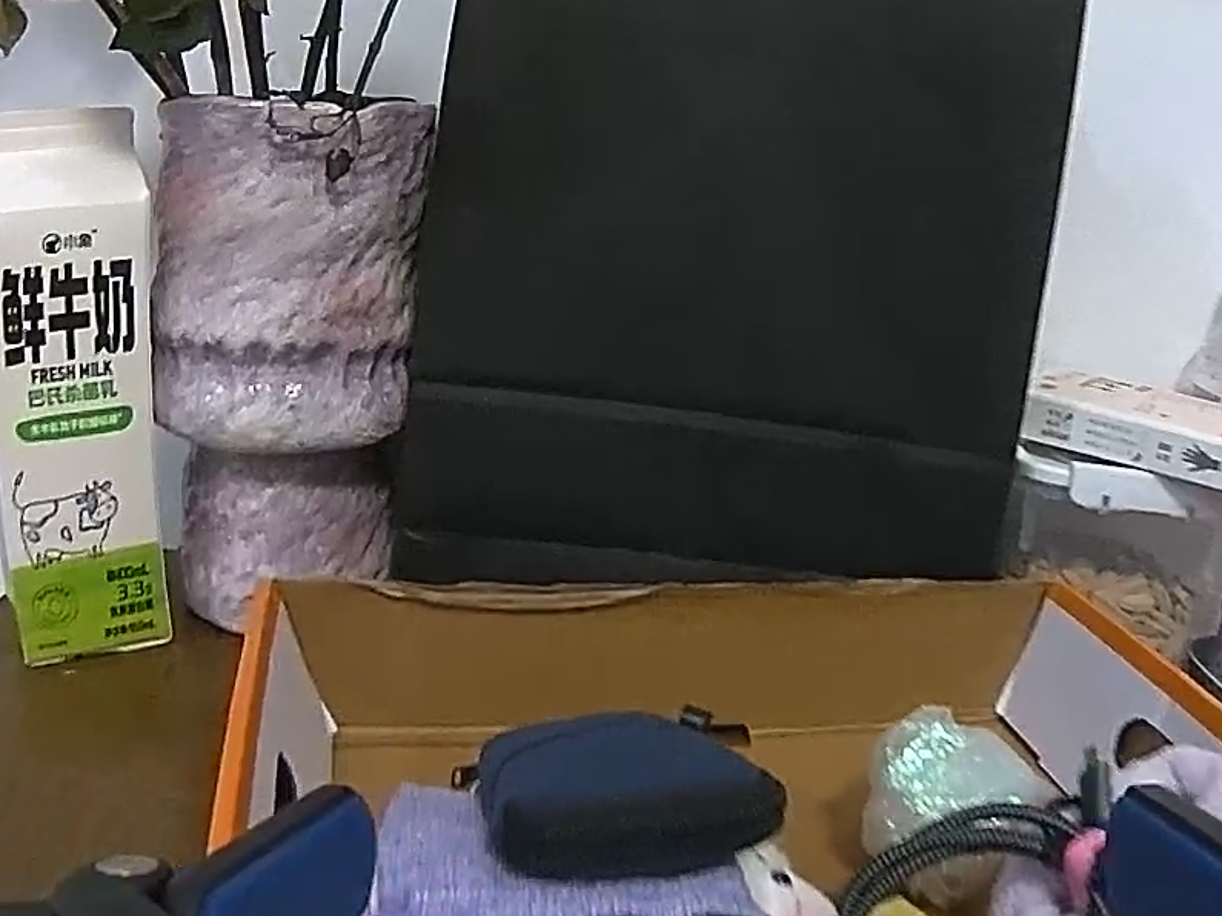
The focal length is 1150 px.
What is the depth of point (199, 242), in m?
0.42
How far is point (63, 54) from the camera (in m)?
0.51
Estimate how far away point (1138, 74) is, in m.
0.53
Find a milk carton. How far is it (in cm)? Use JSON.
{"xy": [68, 254], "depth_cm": 39.2}
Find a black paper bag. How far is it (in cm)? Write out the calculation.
Position in the image: (743, 206)
Edge pixels: (422, 236), (1037, 303)
Apparent span = √((1037 − 422)² + (303 − 236)²) = 619 px
Real span ≈ 25.0 cm
Distance = focal length × real span ÷ apparent span = 1150 × 25.0 ÷ 619 = 46.4 cm
